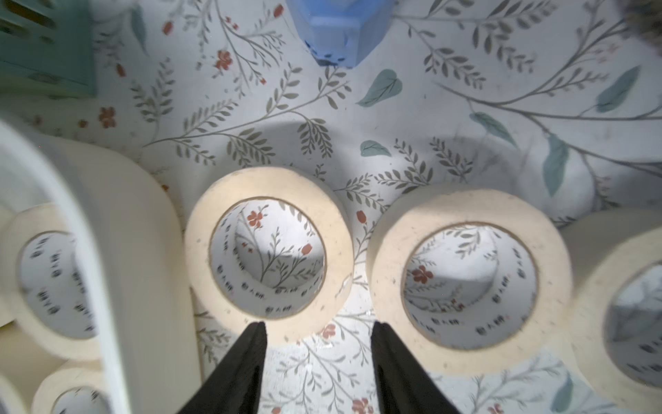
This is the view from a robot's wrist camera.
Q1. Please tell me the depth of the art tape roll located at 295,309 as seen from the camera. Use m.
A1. About 0.162m from the camera.

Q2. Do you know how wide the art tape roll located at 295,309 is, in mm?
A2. The art tape roll located at 295,309: about 115mm.

